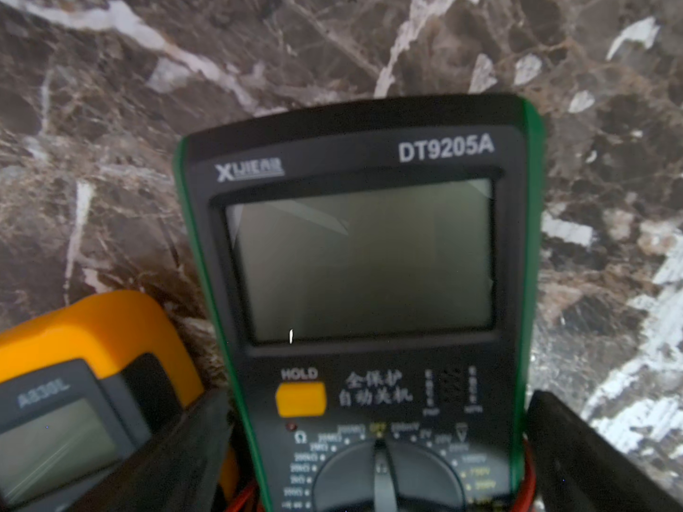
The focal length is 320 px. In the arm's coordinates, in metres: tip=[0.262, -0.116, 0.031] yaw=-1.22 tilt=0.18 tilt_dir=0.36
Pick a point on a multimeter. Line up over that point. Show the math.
Multimeter: at (362, 212)
Spot straight below the gripper: (375, 407)
Gap right in the image ≈ -0.003 m
Gap up in the image ≈ 0.058 m
Image right, in the arm's axes = (cos(yaw), sin(yaw)) = (cos(-1.22), sin(-1.22)) = (0.344, -0.939)
Image up, in the arm's axes = (-sin(yaw), cos(yaw)) = (0.939, 0.344)
Move = gap right × image right + gap up × image up = -0.003 × (0.344, -0.939) + 0.058 × (0.939, 0.344) = (0.053, 0.023) m
Goal = tip + move = (0.262, -0.116) + (0.053, 0.023) = (0.315, -0.093) m
Length of the move = √(0.053² + 0.023²) = 0.058 m
Lined up already (within 0.02 m)? 0.058 ≥ 0.02, so no
